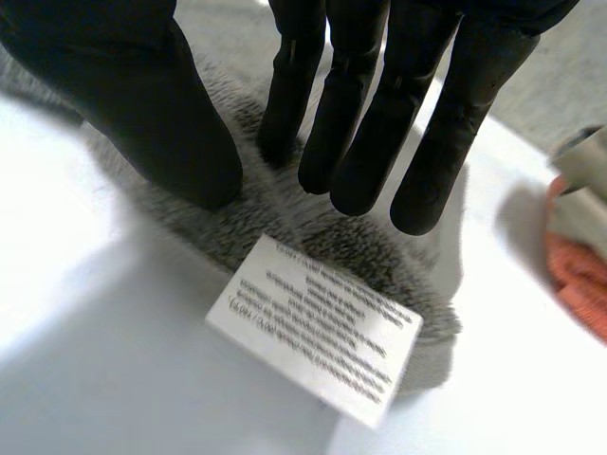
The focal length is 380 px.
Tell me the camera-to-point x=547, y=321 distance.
23.3 cm

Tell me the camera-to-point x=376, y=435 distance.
13.1 cm

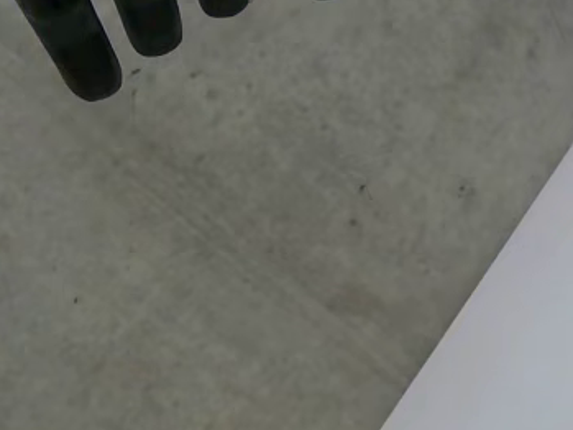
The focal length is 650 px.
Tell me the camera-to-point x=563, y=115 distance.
75.9 cm

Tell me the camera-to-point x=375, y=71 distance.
72.5 cm

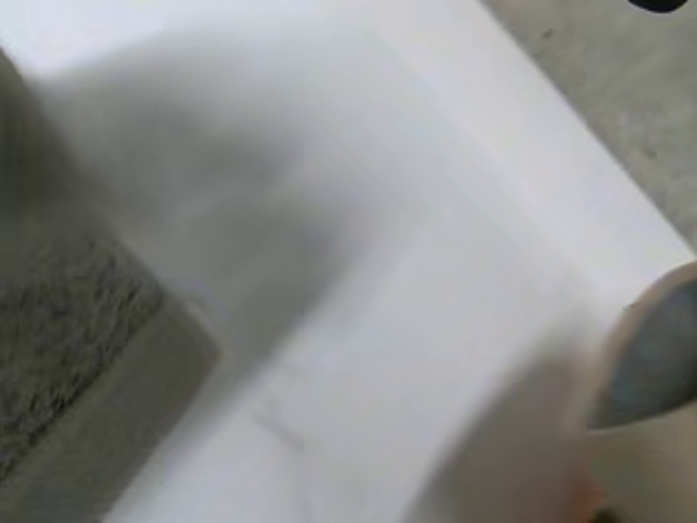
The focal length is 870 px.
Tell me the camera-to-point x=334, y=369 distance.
23.4 cm

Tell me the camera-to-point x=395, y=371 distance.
25.3 cm

